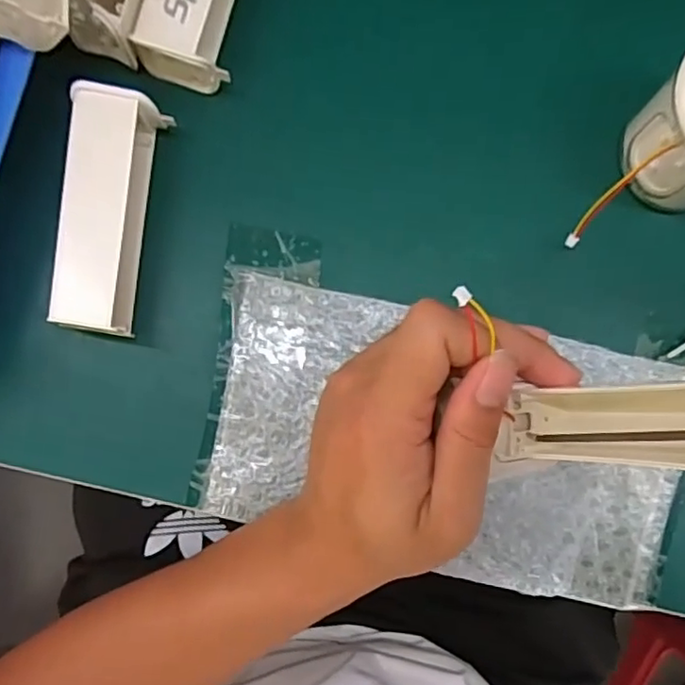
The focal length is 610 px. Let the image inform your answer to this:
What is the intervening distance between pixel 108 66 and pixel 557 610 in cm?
43.7

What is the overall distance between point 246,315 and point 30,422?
0.114 metres

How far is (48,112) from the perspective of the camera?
29.0 centimetres

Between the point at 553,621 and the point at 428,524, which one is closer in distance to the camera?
the point at 428,524

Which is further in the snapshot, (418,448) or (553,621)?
(553,621)

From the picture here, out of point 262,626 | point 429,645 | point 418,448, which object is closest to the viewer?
point 418,448

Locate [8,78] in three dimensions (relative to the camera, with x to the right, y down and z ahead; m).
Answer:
(-0.138, -0.104, 0.285)

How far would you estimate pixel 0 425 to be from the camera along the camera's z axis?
0.944 feet

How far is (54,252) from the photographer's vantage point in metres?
0.286

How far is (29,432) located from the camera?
0.293m

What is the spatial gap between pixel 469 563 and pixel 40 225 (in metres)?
0.247

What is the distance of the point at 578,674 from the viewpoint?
42.9cm

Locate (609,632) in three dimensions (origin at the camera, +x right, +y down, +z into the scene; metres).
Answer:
(0.212, 0.231, 0.445)

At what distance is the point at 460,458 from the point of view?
8.15 inches

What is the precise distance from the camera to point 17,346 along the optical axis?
287 millimetres

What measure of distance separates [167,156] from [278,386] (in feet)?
0.395

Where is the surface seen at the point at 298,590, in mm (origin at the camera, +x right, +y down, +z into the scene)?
(-18, 102, 235)

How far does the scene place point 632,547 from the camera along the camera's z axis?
0.285m

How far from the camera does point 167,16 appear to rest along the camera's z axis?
29.3cm

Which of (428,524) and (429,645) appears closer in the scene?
(428,524)

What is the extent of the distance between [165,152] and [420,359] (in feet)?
0.600

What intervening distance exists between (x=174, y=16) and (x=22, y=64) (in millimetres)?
66

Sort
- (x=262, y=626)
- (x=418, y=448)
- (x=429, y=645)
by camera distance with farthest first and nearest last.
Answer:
(x=429, y=645) → (x=262, y=626) → (x=418, y=448)
